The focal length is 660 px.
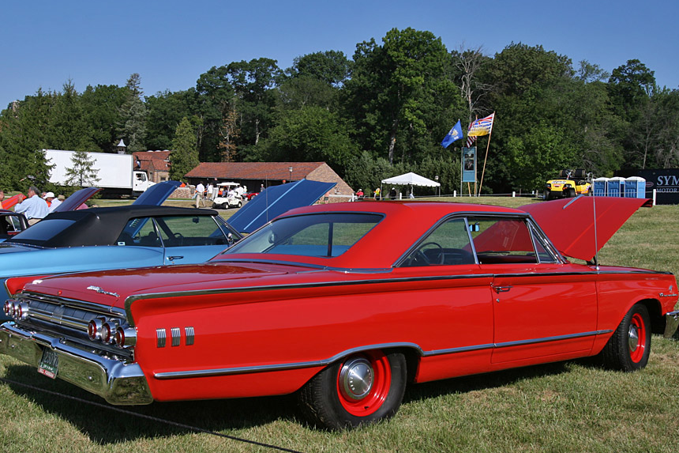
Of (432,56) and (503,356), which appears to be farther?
(432,56)

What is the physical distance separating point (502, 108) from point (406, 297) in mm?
73377

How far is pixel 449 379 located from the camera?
539cm

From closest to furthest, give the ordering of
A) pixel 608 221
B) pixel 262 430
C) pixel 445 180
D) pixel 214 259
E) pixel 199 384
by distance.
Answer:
pixel 199 384, pixel 262 430, pixel 214 259, pixel 608 221, pixel 445 180

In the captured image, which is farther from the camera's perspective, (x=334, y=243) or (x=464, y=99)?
(x=464, y=99)

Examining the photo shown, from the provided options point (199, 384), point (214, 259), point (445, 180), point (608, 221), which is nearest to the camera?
point (199, 384)

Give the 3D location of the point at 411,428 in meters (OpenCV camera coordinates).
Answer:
(0.44, 1.23, 4.03)

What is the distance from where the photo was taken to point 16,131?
1653 inches

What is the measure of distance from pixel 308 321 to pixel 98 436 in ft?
4.70

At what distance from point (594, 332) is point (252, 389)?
9.80ft

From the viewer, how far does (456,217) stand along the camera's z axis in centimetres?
467

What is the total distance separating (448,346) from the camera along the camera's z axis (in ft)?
13.8

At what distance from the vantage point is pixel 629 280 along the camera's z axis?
18.3 feet

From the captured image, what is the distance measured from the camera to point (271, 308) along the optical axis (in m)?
3.52

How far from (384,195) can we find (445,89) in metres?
19.3

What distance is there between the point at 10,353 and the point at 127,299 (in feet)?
5.00

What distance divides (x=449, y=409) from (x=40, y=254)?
4.13 metres

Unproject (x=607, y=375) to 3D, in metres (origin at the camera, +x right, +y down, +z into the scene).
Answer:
(2.22, 1.23, 5.48)

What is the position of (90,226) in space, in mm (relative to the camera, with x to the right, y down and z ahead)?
(-2621, 0, 6890)

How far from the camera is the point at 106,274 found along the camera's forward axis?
407 cm

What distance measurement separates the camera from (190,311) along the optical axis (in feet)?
10.8

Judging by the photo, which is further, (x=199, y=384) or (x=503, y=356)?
(x=503, y=356)

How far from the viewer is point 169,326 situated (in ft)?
10.6
